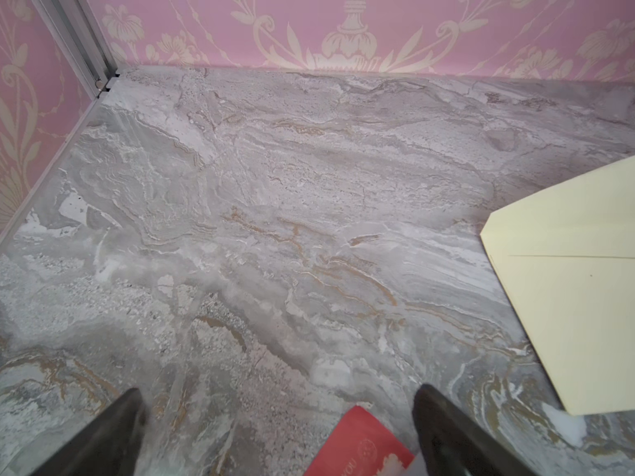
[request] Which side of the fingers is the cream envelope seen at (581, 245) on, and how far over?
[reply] 22.4 centimeters to the right
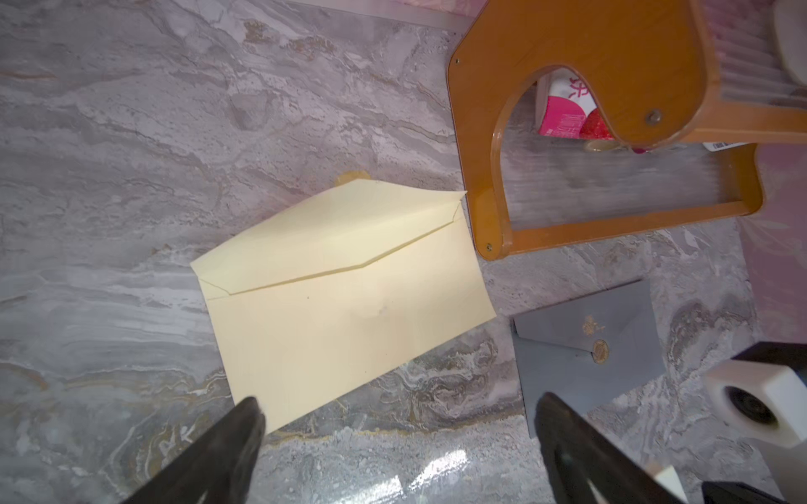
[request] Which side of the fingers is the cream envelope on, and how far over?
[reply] 4.1 centimeters to the left
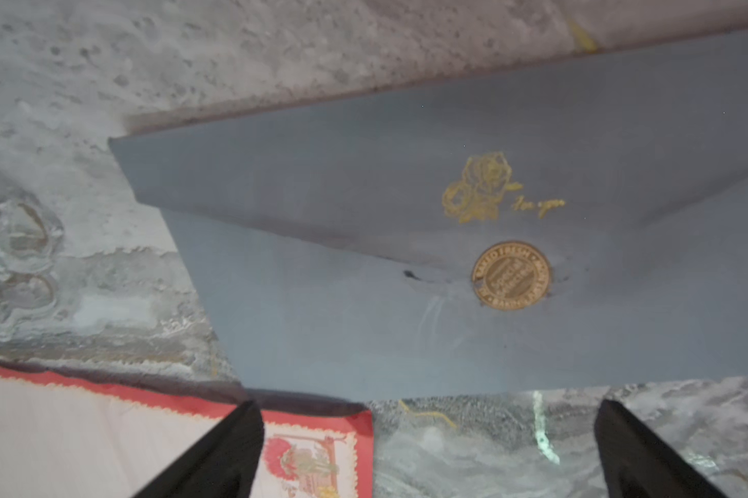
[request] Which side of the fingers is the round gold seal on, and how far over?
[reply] 2.8 centimeters to the right
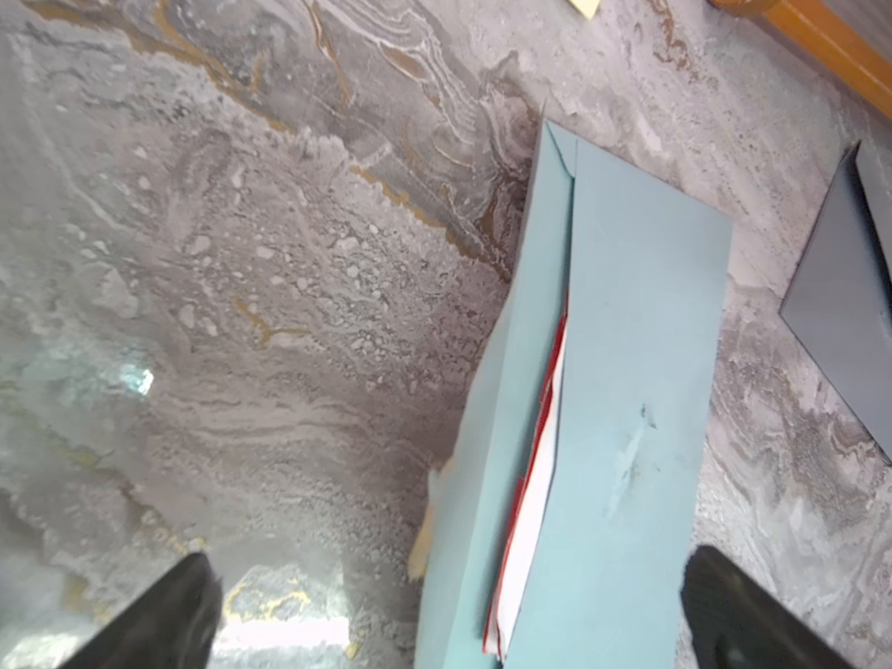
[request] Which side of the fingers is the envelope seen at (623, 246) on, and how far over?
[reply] 6.5 centimeters to the right
